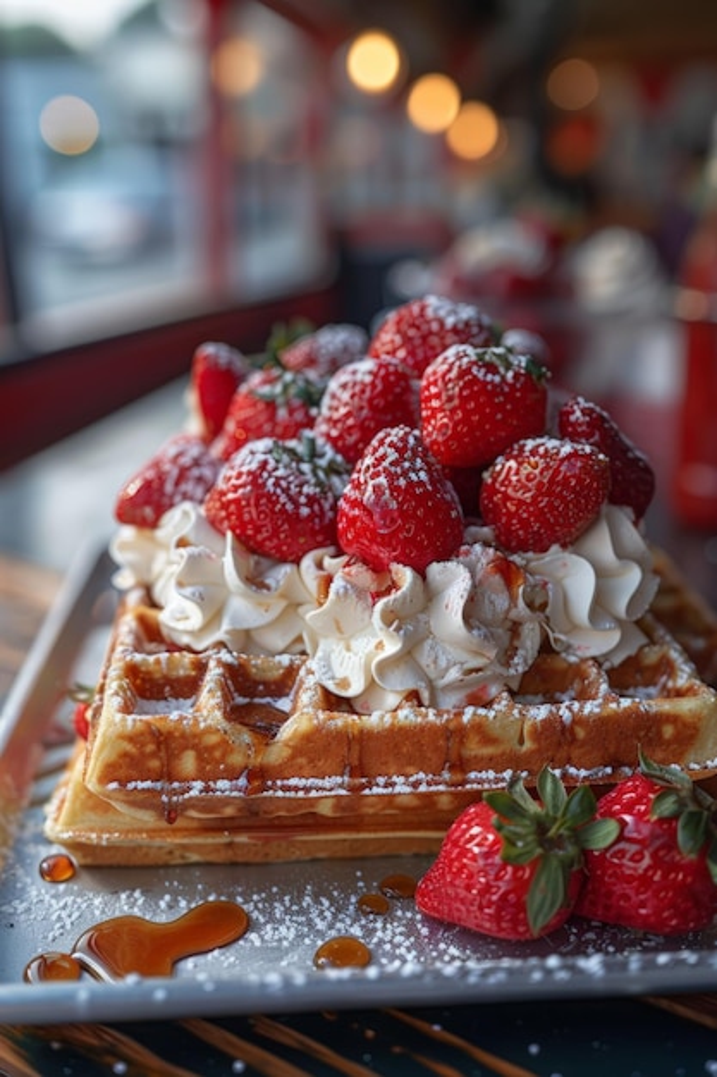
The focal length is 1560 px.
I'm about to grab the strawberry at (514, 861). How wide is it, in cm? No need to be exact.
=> 3 centimeters
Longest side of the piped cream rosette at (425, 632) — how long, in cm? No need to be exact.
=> 5 centimeters
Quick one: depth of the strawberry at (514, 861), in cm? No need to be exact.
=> 32 centimeters
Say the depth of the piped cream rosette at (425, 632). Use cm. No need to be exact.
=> 37 centimeters
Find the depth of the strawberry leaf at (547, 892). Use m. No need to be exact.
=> 0.32 meters
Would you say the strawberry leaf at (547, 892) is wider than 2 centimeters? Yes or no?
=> No
